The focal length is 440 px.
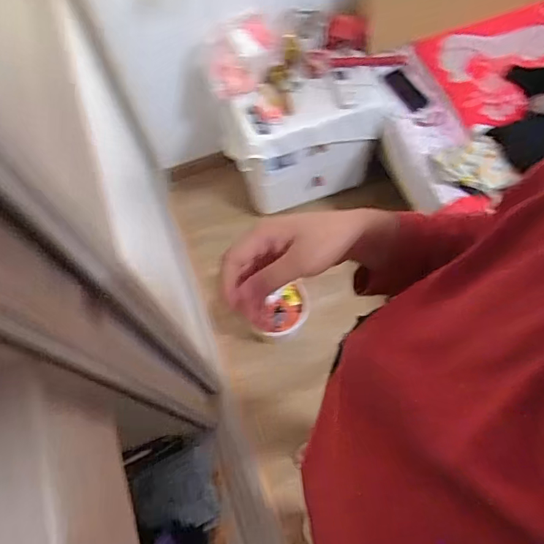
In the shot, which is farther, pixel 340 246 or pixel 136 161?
pixel 136 161

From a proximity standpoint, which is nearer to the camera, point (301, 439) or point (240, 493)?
point (240, 493)

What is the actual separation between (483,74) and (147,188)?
122.5 centimetres

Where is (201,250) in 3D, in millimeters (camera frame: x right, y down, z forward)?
(-254, -78, 1582)

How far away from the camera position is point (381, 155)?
147.0 cm

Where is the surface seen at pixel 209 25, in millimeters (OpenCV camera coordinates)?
(-182, -715, 1278)

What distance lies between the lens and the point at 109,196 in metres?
1.687

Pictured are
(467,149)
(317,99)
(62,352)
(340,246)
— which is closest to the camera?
(340,246)

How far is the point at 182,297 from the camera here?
1686 millimetres

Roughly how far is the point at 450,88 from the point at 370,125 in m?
0.245

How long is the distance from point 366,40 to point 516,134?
1.897 ft

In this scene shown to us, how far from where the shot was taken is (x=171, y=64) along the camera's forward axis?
1.362m

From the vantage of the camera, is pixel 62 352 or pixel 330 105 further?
pixel 330 105

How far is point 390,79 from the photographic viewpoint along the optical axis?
133.2 cm

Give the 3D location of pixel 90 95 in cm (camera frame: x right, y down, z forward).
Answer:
(-55.3, -53.7, 134.3)

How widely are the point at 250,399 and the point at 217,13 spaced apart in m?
1.121

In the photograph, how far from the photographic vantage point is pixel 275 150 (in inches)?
49.97

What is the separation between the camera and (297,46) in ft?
4.269

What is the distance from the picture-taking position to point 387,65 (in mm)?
1368

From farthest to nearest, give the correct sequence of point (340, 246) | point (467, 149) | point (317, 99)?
point (317, 99) > point (467, 149) > point (340, 246)

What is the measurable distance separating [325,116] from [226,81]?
0.984 ft

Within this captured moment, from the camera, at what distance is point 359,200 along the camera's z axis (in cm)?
162.2

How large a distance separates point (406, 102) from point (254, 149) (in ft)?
1.592
